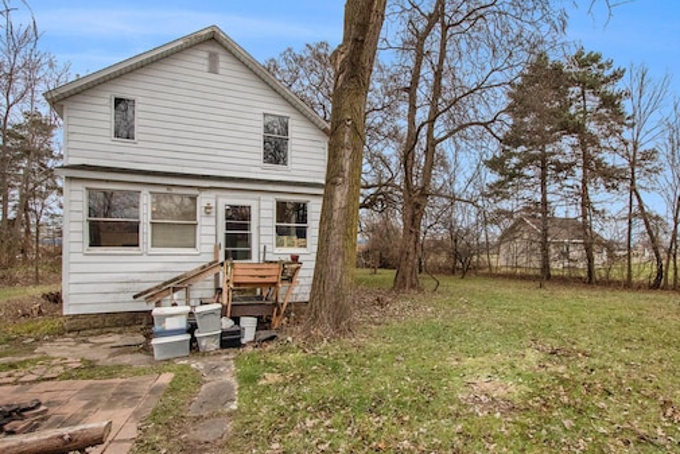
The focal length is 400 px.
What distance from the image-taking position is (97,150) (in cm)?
862

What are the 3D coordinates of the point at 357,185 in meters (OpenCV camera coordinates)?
(0.33, -0.72, 6.92)

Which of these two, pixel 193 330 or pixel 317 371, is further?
pixel 193 330

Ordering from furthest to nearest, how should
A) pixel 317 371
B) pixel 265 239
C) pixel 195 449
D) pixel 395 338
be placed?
pixel 265 239 → pixel 395 338 → pixel 317 371 → pixel 195 449

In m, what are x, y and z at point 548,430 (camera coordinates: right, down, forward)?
(1.92, 1.86, 3.43)

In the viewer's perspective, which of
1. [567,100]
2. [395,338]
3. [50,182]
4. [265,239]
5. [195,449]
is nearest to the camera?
[195,449]

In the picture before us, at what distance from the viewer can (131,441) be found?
11.5 feet

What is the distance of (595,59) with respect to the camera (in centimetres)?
1700

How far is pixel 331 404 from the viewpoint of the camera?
4.04 meters

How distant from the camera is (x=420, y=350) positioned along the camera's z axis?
573 cm

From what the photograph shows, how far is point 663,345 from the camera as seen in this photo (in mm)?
6096

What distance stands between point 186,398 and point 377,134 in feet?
41.3

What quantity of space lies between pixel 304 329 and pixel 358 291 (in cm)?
705

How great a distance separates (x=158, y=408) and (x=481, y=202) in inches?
600

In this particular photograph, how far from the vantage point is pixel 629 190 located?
15457mm

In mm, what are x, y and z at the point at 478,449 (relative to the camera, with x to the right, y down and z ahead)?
(1161, 1853, 3158)

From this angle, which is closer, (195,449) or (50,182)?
(195,449)

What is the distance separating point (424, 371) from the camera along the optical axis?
484 centimetres

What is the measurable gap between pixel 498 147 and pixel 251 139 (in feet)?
25.1

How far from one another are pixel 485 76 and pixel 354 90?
5.79 meters

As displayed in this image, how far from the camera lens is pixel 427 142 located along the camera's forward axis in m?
13.0

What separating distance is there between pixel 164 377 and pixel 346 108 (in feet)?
15.5

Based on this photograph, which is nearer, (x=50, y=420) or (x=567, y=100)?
(x=50, y=420)
